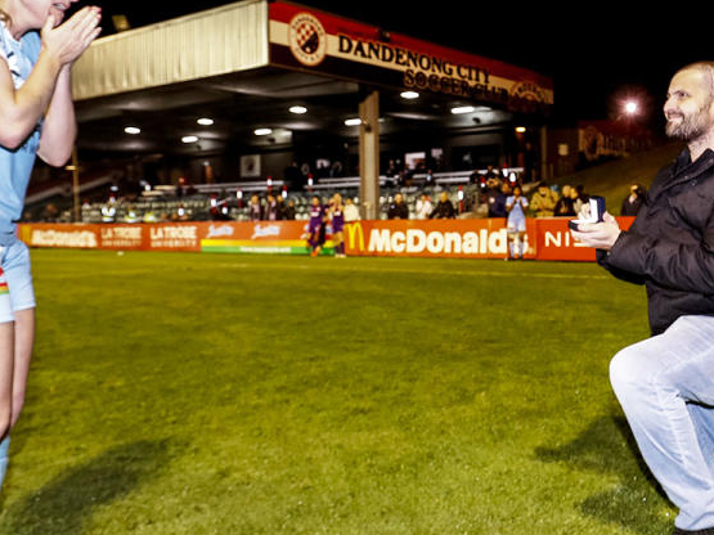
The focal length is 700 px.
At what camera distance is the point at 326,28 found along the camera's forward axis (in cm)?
2431

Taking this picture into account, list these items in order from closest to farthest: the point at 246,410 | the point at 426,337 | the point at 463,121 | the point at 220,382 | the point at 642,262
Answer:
the point at 642,262
the point at 246,410
the point at 220,382
the point at 426,337
the point at 463,121

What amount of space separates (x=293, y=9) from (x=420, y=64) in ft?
18.7

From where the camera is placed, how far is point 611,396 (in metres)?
4.62

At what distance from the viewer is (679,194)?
8.56 feet

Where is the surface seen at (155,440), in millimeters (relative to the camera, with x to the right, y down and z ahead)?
(-1141, 980, 3981)

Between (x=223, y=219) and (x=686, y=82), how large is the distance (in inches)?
1225

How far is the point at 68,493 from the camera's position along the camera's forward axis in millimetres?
3215

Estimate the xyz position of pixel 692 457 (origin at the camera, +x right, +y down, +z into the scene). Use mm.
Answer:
(1189, 671, 2424)

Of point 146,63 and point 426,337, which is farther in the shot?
point 146,63

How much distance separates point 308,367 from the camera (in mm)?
5811

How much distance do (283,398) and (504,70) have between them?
92.0 ft

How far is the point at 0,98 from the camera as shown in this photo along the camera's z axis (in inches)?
72.2

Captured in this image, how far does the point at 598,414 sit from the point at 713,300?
185 cm

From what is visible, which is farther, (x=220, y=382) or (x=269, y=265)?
(x=269, y=265)

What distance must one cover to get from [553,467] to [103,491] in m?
2.12

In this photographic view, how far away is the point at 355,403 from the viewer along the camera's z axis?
4.63 m

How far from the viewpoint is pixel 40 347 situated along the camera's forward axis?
22.8 ft

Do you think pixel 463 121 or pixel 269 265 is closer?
pixel 269 265

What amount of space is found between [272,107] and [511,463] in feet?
103

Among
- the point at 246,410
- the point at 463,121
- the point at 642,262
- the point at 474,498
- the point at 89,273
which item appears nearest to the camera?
the point at 642,262

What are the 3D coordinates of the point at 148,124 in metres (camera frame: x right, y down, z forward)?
(-11.27, -7.78, 38.10)

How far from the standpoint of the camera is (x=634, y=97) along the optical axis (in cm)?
4173
